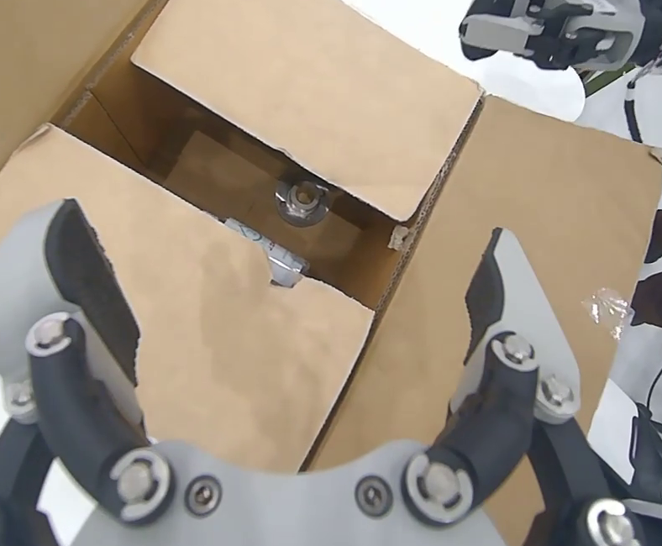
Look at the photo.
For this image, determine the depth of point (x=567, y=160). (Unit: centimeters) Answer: 27.9 cm
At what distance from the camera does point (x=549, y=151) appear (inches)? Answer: 11.0 in
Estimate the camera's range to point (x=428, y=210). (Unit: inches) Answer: 10.7 in
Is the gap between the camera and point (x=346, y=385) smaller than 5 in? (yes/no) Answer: No
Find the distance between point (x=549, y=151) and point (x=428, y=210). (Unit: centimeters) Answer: 9.6 cm
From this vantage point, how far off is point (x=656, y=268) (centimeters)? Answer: 129.9 cm
